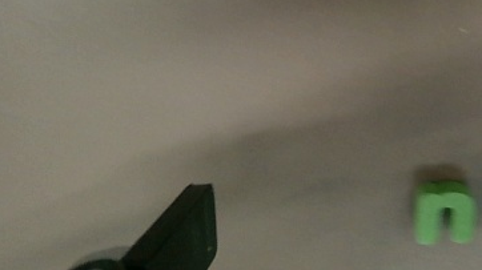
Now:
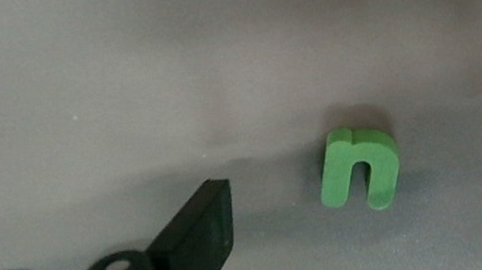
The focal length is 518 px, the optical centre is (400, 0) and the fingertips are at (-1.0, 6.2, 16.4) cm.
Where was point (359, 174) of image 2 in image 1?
[442, 215]
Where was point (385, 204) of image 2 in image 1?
[465, 238]
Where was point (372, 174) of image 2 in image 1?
[453, 216]
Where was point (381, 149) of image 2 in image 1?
[460, 197]
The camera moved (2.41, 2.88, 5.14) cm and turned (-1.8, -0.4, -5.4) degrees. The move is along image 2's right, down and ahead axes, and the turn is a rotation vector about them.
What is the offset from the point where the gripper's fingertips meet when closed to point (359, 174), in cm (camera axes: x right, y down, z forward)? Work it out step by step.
Same point in image 1: (442, 215)
Lens distortion: small
With the camera's turn undone = (442, 215) rotated by (1.8, 0.4, 5.4) degrees = (426, 199)
Shift in x = 426 - 359 = 67 px
Pixels from centre = 426 - 400 = 26 px
Depth = (focal length · move right - pixels from centre · move ahead) / shift = (518 · 2.41 - 26 · 5.14) / 67 = (1248.38 - 133.64) / 67 = 1114.74 / 67 = 16.6 cm
Right of the camera = (x - centre x) · depth / focal length = (359 - 400) · 16.6 / 518 = -1.3 cm
Down from the camera = (y - centre y) · depth / focal length = (174 - 0) · 16.6 / 518 = 5.6 cm
From the fingertips = (right, down, depth) - fingertips = (-1.3, 5.6, 16.6) - (-1.0, 6.2, 16.4) = (-0.3, -0.6, 0.2) cm
Between the fingers? yes
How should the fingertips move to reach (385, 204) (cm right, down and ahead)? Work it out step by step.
Same point in image 1: (465, 238)
Lens distortion: small
With the camera's turn undone = (465, 238) rotated by (1.8, 0.4, 5.4) degrees = (446, 224)
Shift in x = 446 - 385 = 61 px
Pixels from centre = 446 - 400 = 46 px
Depth = (focal length · move right - pixels from centre · move ahead) / shift = (518 · 2.41 - 46 · 5.14) / 61 = (1248.38 - 236.44) / 61 = 1011.94 / 61 = 16.6 cm
Right of the camera = (x - centre x) · depth / focal length = (385 - 400) · 16.6 / 518 = -0.5 cm
Down from the camera = (y - centre y) · depth / focal length = (204 - 0) · 16.6 / 518 = 6.5 cm
From the fingertips = (right, down, depth) - fingertips = (-0.5, 6.5, 16.6) - (-1.0, 6.2, 16.4) = (0.5, 0.3, 0.2) cm
Between the fingers? yes
